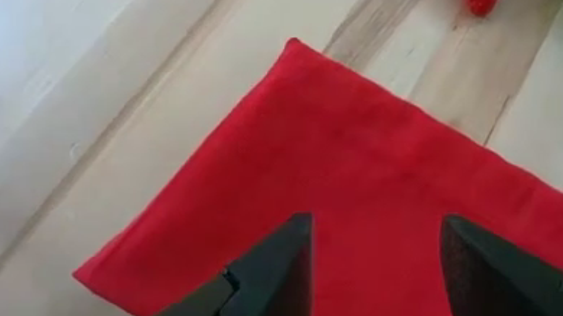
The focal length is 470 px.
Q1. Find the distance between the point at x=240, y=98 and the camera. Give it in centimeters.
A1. 22 centimeters

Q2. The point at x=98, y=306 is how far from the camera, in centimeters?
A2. 19 centimeters

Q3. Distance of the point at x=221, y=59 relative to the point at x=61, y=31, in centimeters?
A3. 8 centimeters

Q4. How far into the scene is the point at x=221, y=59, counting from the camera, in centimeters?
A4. 23 centimeters

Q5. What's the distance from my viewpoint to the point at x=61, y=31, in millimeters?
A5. 232 millimeters

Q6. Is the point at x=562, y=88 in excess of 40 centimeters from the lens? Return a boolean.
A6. False

